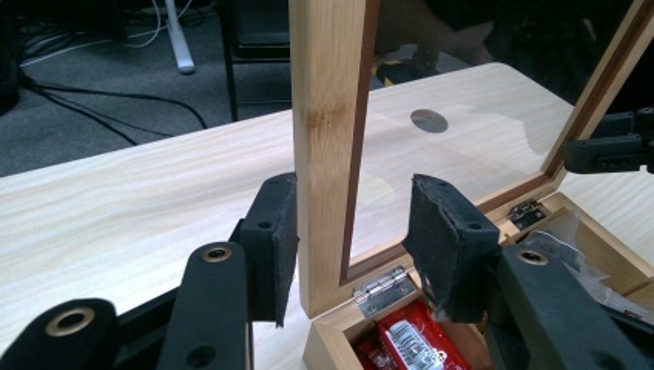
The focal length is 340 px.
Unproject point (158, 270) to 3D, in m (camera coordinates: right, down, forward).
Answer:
(-0.132, 0.068, 0.263)

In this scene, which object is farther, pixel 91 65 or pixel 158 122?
pixel 91 65

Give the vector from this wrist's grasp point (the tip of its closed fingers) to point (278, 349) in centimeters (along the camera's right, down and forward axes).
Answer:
(-4.4, 11.0, 12.3)

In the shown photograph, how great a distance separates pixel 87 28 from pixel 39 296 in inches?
64.78

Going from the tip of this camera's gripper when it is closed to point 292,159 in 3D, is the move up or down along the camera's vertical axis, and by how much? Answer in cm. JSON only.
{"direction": "up", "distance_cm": 3.3}

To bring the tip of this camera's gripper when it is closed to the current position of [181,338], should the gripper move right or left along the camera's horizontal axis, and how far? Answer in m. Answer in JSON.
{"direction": "left", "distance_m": 0.033}

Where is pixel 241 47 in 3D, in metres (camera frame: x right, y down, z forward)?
(-0.246, -0.402, 0.975)

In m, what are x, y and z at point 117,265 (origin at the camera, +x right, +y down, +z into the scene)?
(-0.163, 0.064, 0.260)

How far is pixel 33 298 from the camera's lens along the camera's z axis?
0.238m

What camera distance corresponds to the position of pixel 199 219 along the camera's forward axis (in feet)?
0.977

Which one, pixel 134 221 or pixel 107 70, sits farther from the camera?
pixel 107 70

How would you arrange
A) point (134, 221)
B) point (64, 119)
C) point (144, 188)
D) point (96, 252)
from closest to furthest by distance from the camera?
point (96, 252) → point (134, 221) → point (144, 188) → point (64, 119)

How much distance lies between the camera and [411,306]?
8.30 inches

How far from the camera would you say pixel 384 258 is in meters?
0.187

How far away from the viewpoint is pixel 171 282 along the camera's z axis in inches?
10.12

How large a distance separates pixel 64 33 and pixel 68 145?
84.9 cm

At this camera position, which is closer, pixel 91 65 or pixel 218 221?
pixel 218 221

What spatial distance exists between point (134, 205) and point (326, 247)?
0.758 ft

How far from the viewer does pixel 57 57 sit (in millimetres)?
1494

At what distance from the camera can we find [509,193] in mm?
233

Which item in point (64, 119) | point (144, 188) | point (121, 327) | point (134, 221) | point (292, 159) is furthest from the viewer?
point (64, 119)

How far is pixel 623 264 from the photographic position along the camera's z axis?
234mm

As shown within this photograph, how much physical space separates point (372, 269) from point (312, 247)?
2.44 inches

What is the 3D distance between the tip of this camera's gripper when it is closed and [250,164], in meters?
0.255

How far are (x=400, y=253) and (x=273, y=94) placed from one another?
55.16 inches

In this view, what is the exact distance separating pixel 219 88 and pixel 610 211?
1.440 m

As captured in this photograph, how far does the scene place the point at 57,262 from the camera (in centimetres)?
25.6
